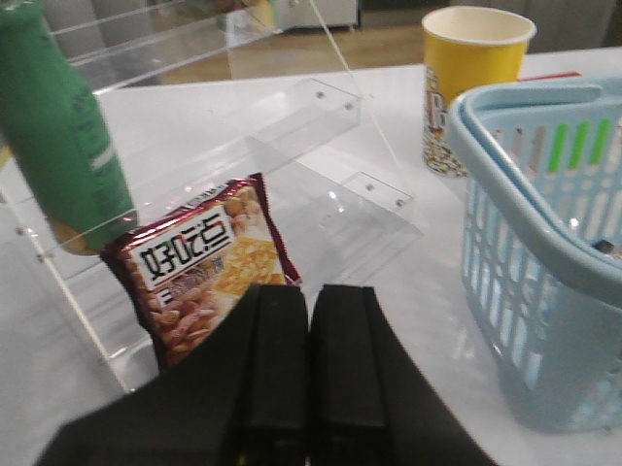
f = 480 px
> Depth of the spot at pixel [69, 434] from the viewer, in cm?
6.0 centimeters
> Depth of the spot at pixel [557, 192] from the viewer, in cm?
44.0 centimeters
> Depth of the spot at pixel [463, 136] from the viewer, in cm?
33.5 centimeters
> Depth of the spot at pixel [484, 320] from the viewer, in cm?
41.5 centimeters
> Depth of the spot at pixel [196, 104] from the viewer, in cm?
81.4 centimeters
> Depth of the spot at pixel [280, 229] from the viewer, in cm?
55.1 centimeters
